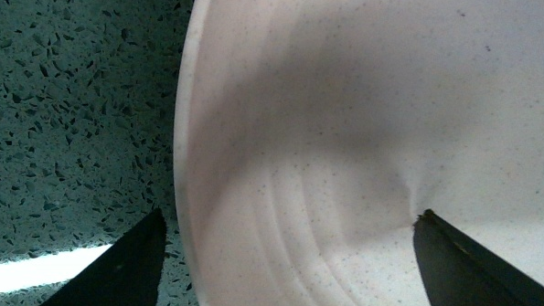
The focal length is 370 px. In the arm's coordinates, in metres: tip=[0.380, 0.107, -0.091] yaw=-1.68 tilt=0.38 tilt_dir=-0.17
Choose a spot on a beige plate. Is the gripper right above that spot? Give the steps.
Beige plate: at (364, 80)
Going straight down, the gripper lands at: (287, 222)
Error right in the picture: about 0.018 m
Error up in the picture: about 0.039 m
Picture right, in the arm's axes = (cos(yaw), sin(yaw)) = (cos(-1.68), sin(-1.68)) = (-0.109, -0.994)
Picture up, in the arm's axes = (-sin(yaw), cos(yaw)) = (0.994, -0.109)
Move = error right * picture right + error up * picture up = 0.018 * (-0.109, -0.994) + 0.039 * (0.994, -0.109) = (0.037, -0.022) m
Goal = tip + move = (0.380, 0.107) + (0.037, -0.022) = (0.417, 0.085) m
Distance to move = sqrt(0.037^2 + (-0.022)^2) = 0.043 m
Lined up (within 0.02 m)? 0.043 >= 0.02, so no
